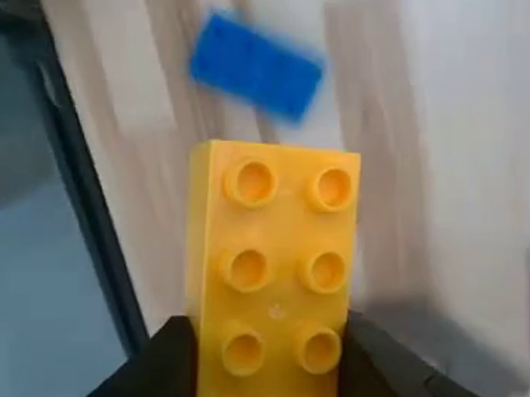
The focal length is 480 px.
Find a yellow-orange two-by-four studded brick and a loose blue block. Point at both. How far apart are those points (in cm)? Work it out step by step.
Yellow-orange two-by-four studded brick: at (271, 268), depth ≈ 8.7 cm
Loose blue block: at (256, 64), depth ≈ 24.7 cm
Difference across the image ≈ 10.2 cm
Depth difference = 24.7 − 8.7 = 16.0 cm
Total distance = √(difference across the image² + depth difference²) = √(10.2² + 16.0²) = 19.0 cm
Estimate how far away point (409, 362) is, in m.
0.08
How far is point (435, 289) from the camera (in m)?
0.29
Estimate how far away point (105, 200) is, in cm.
29.2
